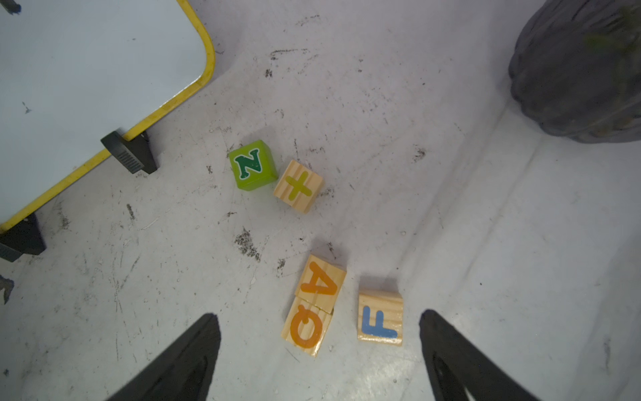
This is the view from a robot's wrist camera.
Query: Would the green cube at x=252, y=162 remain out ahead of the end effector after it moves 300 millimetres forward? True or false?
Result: false
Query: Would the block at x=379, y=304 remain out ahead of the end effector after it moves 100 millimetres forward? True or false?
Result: false
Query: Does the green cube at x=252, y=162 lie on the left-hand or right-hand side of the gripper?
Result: left
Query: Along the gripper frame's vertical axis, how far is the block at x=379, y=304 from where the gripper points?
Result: 45 millimetres down
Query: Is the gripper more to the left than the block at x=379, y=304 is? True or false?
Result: true
